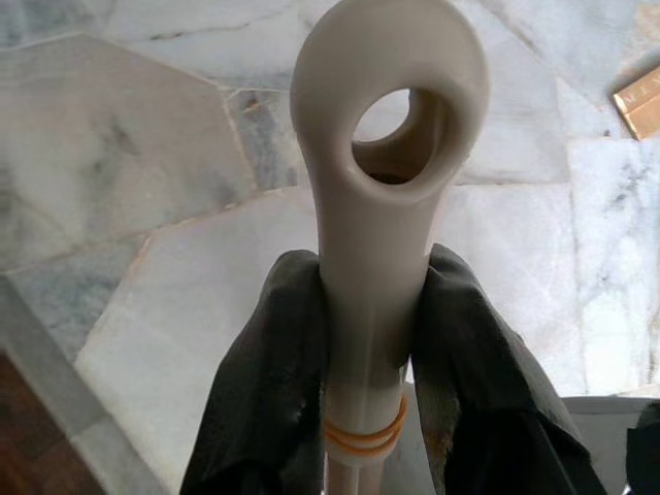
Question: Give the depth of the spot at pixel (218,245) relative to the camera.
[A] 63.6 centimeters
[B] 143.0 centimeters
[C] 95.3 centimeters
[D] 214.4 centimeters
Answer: A

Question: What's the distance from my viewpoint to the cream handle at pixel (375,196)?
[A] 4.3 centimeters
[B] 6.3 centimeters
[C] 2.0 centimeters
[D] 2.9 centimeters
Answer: B

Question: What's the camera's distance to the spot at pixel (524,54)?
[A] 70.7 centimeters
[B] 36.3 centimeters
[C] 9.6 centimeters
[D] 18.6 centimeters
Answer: A

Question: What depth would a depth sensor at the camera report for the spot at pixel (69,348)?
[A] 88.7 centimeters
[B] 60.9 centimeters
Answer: B

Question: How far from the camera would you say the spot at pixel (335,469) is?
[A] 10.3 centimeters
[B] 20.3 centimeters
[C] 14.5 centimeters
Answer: A

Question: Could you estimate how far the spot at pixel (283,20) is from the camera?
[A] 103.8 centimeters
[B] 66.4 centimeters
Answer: B

